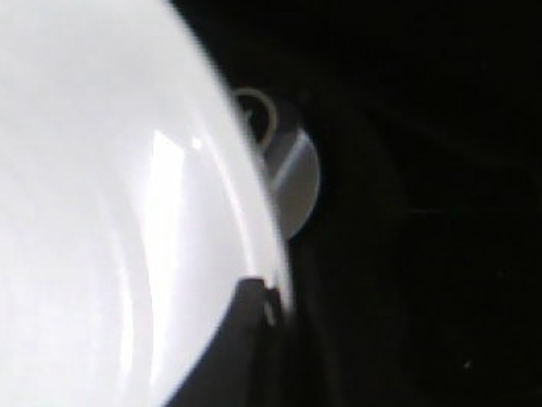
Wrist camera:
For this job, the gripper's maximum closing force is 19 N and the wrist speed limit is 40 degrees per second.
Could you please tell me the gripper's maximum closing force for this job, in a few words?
19 N
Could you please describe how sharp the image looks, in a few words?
Soft and somewhat blurry.
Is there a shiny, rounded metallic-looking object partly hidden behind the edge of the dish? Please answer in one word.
Yes
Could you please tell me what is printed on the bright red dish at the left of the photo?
The dish at the left is white rather than red, and no print is visible on it.
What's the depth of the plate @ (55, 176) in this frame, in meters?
0.146m
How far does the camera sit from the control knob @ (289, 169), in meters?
0.190m
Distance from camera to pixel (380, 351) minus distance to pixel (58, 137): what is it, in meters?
-0.052m
